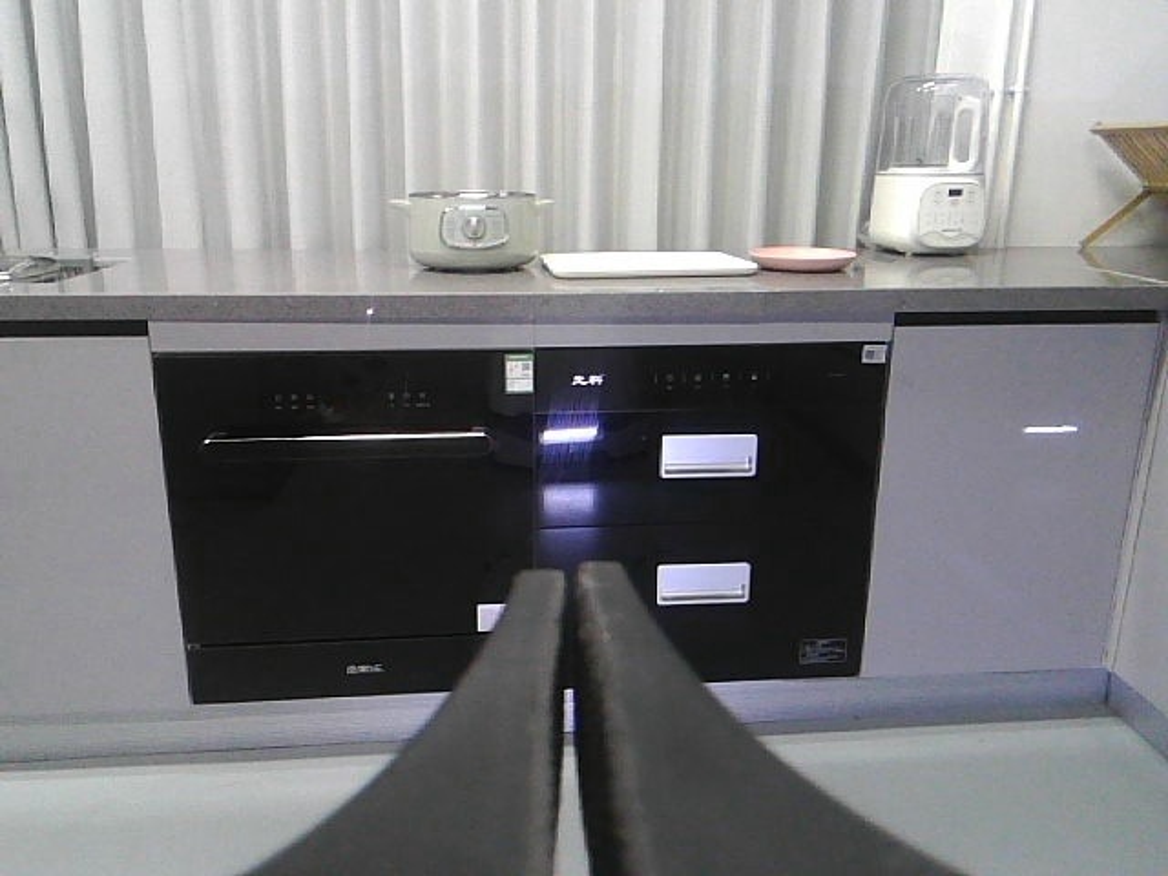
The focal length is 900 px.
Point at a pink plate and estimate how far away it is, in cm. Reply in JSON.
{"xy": [809, 260], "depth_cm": 162.3}
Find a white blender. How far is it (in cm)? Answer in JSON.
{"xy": [931, 177], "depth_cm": 183.7}
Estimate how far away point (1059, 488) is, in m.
1.577
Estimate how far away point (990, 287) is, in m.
1.472
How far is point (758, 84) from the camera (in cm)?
195.0
